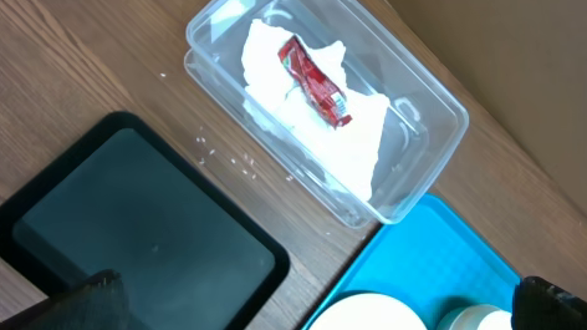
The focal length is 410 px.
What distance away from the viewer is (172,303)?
0.472 m

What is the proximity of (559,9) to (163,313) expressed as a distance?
22.26 inches

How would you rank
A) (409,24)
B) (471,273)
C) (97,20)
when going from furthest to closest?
(409,24), (471,273), (97,20)

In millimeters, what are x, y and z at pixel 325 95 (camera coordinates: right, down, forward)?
(43, -92, 526)

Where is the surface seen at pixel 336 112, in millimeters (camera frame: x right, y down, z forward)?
(57, -69, 525)

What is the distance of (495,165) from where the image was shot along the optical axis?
0.618m

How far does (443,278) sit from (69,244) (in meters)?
0.471

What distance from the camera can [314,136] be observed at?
0.533 metres

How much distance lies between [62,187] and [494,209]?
0.583m

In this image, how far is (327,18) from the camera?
0.536 meters

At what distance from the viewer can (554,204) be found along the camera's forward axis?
634mm

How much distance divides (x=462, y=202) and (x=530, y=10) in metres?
0.279

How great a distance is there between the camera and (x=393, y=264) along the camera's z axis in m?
0.545

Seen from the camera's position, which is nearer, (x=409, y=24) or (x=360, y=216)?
(x=360, y=216)

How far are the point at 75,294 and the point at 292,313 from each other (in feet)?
1.492

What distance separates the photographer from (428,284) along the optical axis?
1.815ft

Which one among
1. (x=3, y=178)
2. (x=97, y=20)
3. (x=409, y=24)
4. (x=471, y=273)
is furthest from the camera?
(x=409, y=24)

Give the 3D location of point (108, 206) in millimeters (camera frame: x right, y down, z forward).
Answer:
(-207, 46, 473)

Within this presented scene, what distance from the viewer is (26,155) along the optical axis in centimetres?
46.5

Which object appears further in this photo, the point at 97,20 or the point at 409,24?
the point at 409,24

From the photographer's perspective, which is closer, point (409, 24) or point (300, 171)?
point (300, 171)

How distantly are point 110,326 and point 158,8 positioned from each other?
51.6cm

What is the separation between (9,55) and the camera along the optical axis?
18.81 inches
